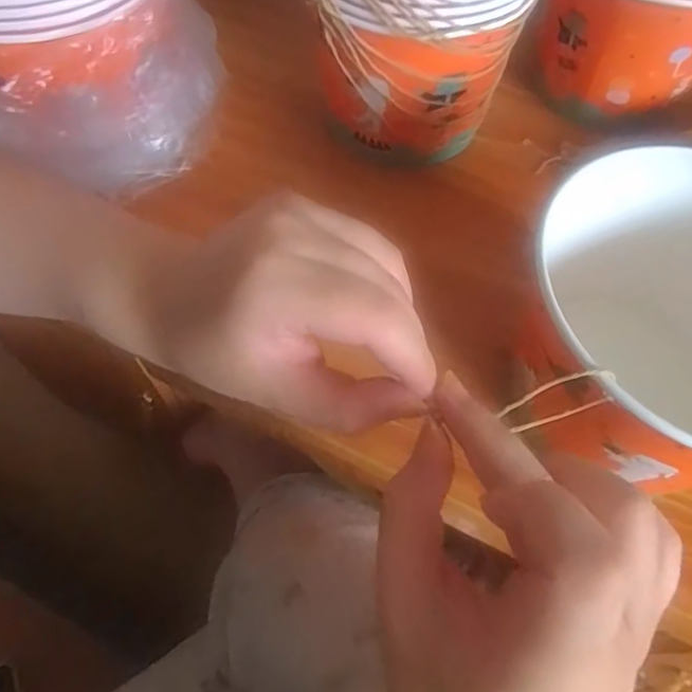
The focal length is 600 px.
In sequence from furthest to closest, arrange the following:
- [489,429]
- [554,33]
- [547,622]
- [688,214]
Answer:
1. [554,33]
2. [688,214]
3. [489,429]
4. [547,622]

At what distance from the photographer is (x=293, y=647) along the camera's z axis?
0.433 meters

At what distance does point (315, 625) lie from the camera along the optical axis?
1.404 ft

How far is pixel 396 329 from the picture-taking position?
200 mm

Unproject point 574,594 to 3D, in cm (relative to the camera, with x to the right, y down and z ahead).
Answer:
(5.7, 5.8, 15.4)

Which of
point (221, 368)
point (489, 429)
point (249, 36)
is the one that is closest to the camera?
point (489, 429)

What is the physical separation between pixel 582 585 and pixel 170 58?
0.374 metres

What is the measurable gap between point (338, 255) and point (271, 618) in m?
0.324

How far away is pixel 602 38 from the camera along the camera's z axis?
40.0 cm

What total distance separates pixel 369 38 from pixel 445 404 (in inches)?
9.88

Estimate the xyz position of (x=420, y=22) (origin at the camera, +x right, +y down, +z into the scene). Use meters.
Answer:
(0.045, -0.194, 0.325)

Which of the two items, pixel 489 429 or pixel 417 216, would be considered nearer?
pixel 489 429

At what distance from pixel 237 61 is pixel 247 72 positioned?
0.055ft

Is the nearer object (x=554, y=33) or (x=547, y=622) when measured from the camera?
(x=547, y=622)

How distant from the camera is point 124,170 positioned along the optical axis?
0.421 metres

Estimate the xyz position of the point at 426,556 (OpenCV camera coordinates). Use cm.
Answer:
(2.8, 6.5, 20.5)

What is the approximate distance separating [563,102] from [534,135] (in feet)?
0.118

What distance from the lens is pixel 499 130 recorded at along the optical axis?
0.473 meters

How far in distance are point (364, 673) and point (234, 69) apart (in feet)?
1.538

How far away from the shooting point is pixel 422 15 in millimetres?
320

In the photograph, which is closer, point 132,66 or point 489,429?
point 489,429

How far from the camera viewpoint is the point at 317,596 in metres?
0.436

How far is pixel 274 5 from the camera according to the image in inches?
20.90
